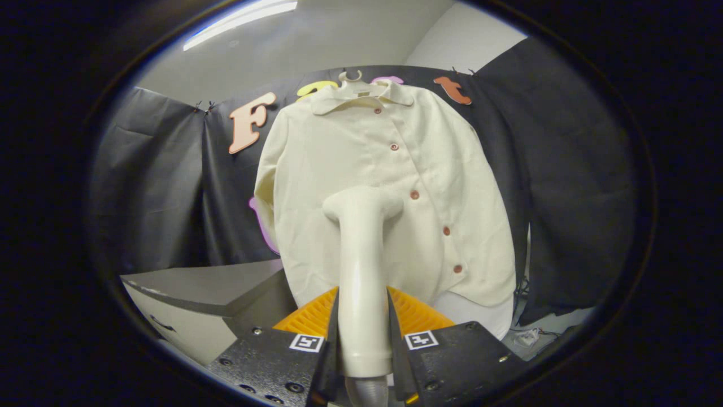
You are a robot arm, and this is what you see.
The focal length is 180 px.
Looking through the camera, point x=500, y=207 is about 287 mm away.
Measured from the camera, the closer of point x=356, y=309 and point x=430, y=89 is point x=356, y=309.
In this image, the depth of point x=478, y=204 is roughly 292 mm.
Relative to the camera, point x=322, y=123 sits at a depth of 299 mm.
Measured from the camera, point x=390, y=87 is 320 mm away.
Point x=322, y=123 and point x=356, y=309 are 331 mm apart.
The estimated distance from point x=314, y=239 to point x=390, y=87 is 387 mm.
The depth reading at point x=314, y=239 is 258 mm.
